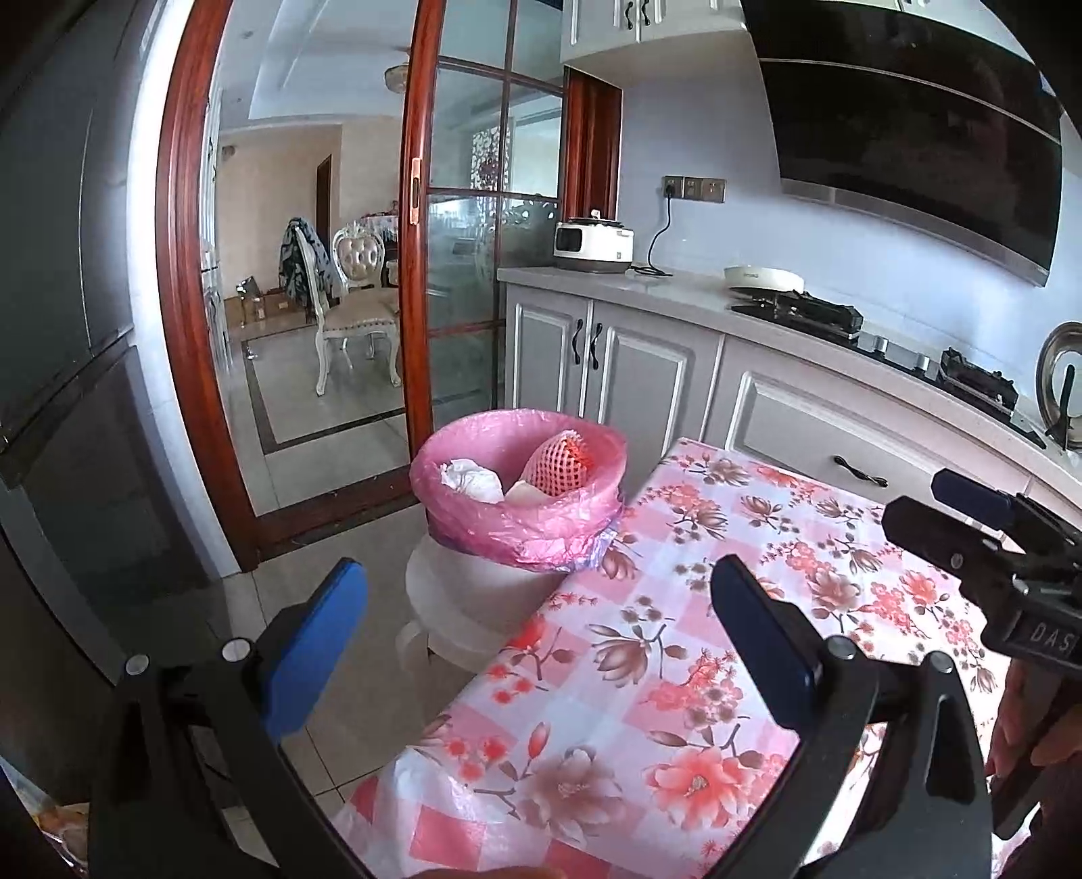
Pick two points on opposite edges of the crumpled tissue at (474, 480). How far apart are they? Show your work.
True size ≈ 8.2 cm
Endpoints: (441, 464), (504, 495)
Apparent size = √((504 - 441)² + (495 - 464)²) = 70 px
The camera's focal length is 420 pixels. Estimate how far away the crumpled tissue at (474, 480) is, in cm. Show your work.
Depth = focal length × true size / apparent size = 420 × 8.2 / 70 = 49.2 cm
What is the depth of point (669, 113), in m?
1.150
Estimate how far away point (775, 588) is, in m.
0.390
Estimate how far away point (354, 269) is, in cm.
301.5
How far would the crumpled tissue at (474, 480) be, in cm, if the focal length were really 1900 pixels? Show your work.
Depth = focal length × true size / apparent size = 1900 × 8.2 / 70 = 222.6 cm
